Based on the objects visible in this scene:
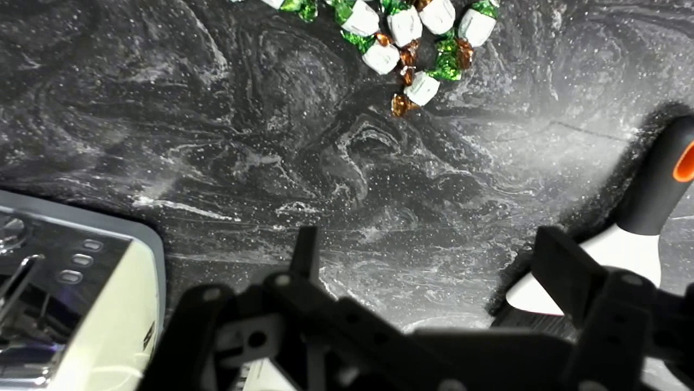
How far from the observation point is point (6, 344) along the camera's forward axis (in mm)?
270

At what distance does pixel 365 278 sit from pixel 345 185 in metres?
0.13

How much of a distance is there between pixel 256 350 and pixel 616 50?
31.7cm

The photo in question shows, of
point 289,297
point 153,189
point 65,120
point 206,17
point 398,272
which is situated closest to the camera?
point 289,297

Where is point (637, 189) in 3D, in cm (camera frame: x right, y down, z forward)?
(25.4, -0.6, 35.2)

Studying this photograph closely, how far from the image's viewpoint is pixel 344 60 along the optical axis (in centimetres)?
29.0

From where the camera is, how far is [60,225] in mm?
343

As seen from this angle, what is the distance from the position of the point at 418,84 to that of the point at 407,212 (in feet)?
0.43

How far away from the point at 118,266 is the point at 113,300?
29 mm

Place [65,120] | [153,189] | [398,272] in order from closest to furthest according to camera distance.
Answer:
[65,120], [153,189], [398,272]

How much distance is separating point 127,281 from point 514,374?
345 mm

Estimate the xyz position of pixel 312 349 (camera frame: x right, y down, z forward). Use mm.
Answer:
(-9, 36, 95)

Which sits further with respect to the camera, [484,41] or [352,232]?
[352,232]

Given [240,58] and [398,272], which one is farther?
[398,272]

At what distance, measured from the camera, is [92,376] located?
0.995 ft

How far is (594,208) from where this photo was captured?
0.38 meters

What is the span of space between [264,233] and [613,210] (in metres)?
0.34

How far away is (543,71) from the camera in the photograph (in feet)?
0.97

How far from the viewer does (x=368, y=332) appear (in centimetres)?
8.6

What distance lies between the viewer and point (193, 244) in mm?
404

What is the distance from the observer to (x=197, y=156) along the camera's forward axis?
34.0 centimetres

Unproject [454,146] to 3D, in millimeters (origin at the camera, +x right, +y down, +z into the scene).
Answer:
(88, -42, 335)
